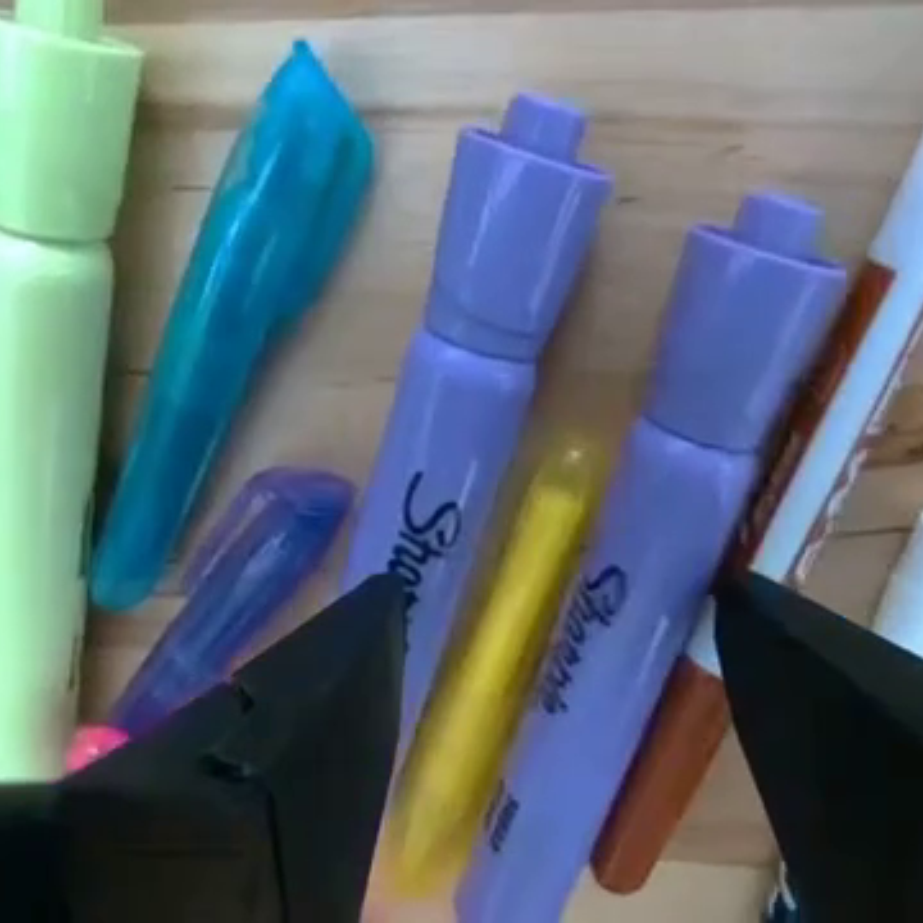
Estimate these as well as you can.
### How much farther forward along the approach axis is the green marker seen at x=52, y=73 than the fingertips? Roughly is fine.
9 millimeters or so.

### Does the hand have to go higher or lower in its camera image to point at the green marker seen at x=52, y=73?
Go up to aim at the green marker seen at x=52, y=73.

### From the tips of the fingers, how far is it to the purple marker seen at x=524, y=201? Roughly is fine.
The purple marker seen at x=524, y=201 is 51 millimeters away.

